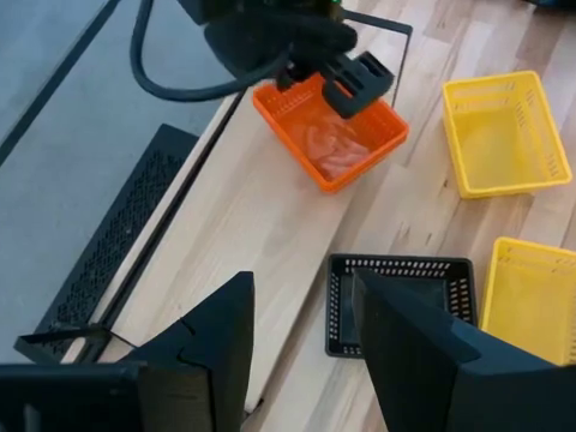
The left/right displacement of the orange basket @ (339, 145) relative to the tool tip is 8.0 centimeters to the right.
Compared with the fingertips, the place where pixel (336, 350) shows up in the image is lower.
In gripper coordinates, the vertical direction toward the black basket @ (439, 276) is down.
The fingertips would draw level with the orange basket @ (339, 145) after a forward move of 40.0 centimeters.
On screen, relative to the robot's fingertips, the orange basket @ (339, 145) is higher.
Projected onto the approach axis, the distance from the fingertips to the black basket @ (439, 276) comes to 31.5 centimeters.
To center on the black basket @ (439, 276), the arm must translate right.
